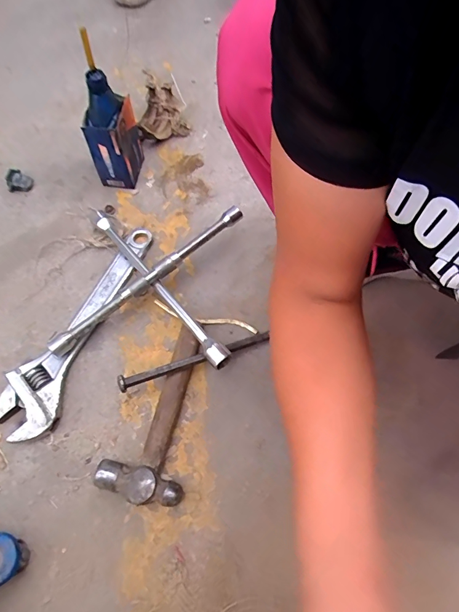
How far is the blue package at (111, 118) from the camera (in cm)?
63.8
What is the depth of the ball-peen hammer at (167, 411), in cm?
54.7
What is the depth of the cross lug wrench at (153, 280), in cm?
60.9
